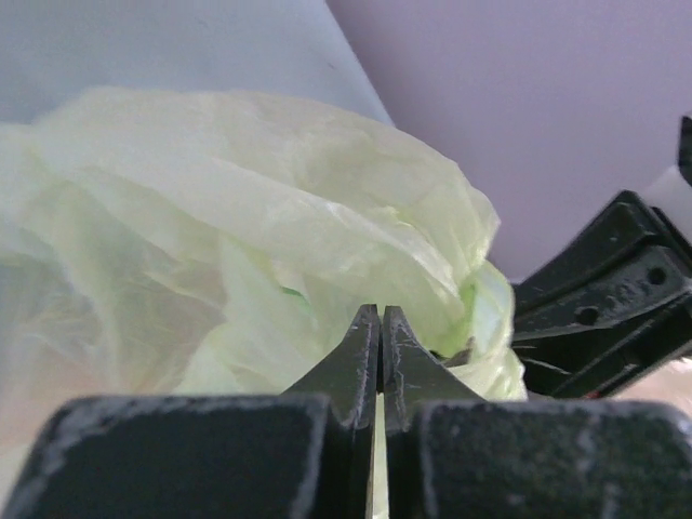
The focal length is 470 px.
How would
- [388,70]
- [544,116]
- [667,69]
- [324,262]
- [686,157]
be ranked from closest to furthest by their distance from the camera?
[324,262], [686,157], [667,69], [544,116], [388,70]

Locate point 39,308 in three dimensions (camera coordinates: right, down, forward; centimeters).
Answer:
(-17.8, 2.9, 28.8)

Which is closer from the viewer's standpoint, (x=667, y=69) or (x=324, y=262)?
(x=324, y=262)

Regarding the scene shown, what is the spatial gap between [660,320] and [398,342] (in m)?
0.16

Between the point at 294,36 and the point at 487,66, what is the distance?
0.893 feet

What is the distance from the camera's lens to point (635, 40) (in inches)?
21.29

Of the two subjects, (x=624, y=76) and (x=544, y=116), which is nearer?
(x=624, y=76)

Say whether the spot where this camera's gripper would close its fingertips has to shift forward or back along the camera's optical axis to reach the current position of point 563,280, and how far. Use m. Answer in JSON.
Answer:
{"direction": "forward", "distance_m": 0.063}

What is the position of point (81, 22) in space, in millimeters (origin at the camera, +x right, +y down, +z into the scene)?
(-199, -180, 368)

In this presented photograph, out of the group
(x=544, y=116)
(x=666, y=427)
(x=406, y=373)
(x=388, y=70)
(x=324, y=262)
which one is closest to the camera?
(x=666, y=427)

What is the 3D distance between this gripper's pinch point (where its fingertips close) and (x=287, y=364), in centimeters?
5.1

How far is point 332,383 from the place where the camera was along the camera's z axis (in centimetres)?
8.7

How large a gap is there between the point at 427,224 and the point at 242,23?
16.73 inches

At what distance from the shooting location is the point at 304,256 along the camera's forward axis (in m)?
0.17

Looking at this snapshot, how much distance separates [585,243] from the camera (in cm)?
21.2

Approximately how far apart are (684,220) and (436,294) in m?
0.13

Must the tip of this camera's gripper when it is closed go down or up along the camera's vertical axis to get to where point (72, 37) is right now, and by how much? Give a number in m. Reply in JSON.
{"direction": "up", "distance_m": 0.183}

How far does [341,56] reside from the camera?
24.32 inches

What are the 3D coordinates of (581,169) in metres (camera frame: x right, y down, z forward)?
(0.343, -0.132, 0.648)

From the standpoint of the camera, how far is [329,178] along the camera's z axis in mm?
190

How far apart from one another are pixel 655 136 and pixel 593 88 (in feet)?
0.35

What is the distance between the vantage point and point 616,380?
21.4 cm

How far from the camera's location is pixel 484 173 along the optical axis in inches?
28.35

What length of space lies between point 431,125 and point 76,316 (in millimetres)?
579

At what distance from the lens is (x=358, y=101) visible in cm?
61.7

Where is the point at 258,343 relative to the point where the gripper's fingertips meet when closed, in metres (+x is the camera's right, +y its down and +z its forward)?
(-0.045, 0.013, 0.035)

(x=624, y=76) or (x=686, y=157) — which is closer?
(x=686, y=157)
